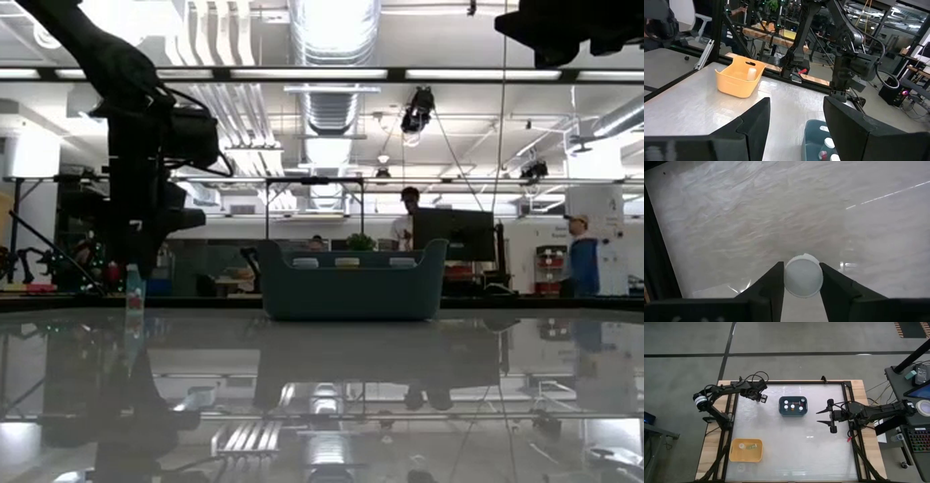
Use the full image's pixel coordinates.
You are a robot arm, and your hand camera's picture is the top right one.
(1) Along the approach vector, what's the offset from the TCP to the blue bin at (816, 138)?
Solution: 22.7 cm
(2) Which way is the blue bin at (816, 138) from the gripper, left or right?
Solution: Right
